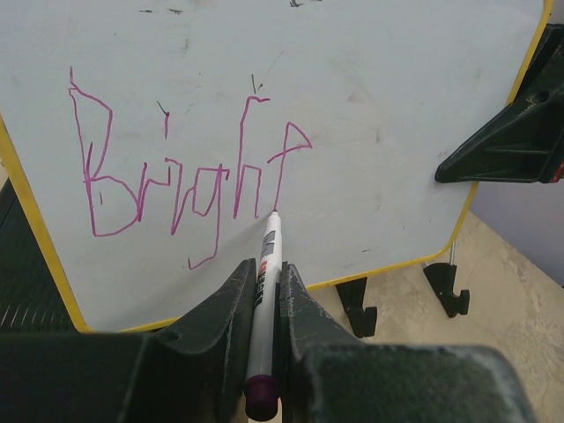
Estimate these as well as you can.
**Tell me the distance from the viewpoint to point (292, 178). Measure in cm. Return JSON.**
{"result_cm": 20.3}

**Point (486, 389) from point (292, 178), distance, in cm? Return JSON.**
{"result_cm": 17.5}

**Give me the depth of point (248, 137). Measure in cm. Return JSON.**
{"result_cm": 17.9}

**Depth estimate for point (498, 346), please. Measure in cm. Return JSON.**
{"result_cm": 43.5}

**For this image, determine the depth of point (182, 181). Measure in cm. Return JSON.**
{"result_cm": 17.8}

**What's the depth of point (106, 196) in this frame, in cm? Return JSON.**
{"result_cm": 16.7}

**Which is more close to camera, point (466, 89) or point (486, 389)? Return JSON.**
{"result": "point (486, 389)"}

